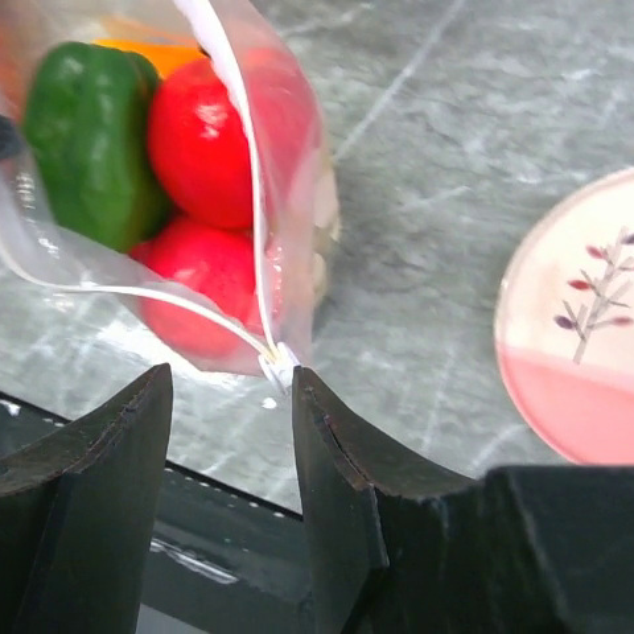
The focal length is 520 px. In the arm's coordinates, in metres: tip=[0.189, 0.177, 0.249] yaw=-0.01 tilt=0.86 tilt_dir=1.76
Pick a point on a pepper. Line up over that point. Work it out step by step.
Pepper: at (93, 91)
Spot straight below the gripper: (318, 326)
Offset right in the image ≈ -0.078 m
Offset up in the image ≈ 0.111 m
Image right, in the arm's axes = (cos(yaw), sin(yaw)) = (cos(-0.01), sin(-0.01)) = (1.000, -0.010)
Image up, in the arm's axes = (-sin(yaw), cos(yaw)) = (0.010, 1.000)
Move = offset right * image right + offset up * image up = -0.078 * (1.000, -0.010) + 0.111 * (0.010, 1.000) = (-0.077, 0.112) m
Goal = tip + move = (0.189, 0.177) + (-0.077, 0.112) = (0.112, 0.289) m
Length of the move = sqrt((-0.077)^2 + 0.112^2) = 0.136 m
Already lined up (within 0.02 m)? 0.136 >= 0.02, so no
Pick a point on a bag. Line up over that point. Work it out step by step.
Bag: at (227, 291)
Spot straight below the gripper: (318, 326)
Offset right in the image ≈ -0.025 m
Offset up in the image ≈ 0.026 m
Image right, in the arm's axes = (cos(yaw), sin(yaw)) = (cos(-0.01), sin(-0.01)) = (1.000, -0.010)
Image up, in the arm's axes = (-sin(yaw), cos(yaw)) = (0.010, 1.000)
Move = offset right * image right + offset up * image up = -0.025 * (1.000, -0.010) + 0.026 * (0.010, 1.000) = (-0.025, 0.026) m
Goal = tip + move = (0.189, 0.177) + (-0.025, 0.026) = (0.164, 0.203) m
Length of the move = sqrt((-0.025)^2 + 0.026^2) = 0.036 m
Already lined up (within 0.02 m)? 0.036 >= 0.02, so no
